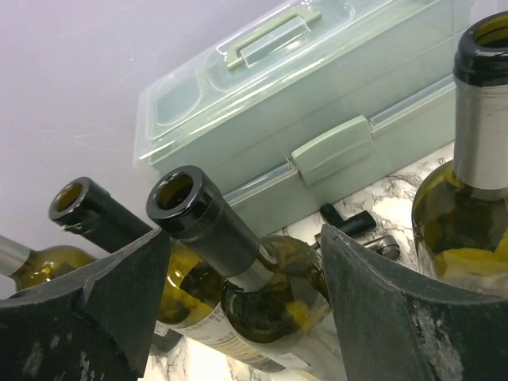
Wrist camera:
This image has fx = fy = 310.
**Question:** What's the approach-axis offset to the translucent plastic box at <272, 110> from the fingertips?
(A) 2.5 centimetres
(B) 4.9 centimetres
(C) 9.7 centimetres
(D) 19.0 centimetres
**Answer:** (D)

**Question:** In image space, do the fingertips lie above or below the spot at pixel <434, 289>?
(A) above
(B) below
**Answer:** (A)

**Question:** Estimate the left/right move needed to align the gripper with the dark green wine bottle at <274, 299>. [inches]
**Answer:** right: 0.6 inches

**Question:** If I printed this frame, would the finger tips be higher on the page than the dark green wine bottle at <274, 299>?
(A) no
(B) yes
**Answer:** (B)

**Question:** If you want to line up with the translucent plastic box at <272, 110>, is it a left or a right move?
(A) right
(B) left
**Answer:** (A)

